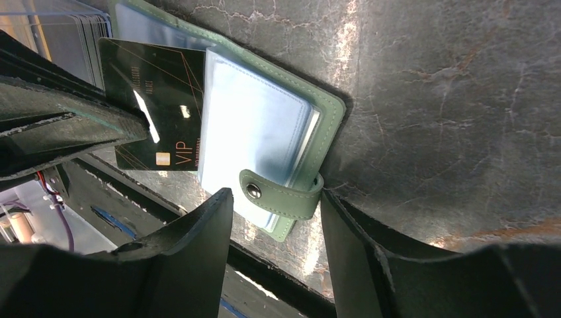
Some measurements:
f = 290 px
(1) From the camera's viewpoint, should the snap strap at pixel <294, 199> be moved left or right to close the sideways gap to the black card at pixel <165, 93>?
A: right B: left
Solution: B
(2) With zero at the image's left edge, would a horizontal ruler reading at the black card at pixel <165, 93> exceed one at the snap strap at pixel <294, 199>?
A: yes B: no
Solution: B
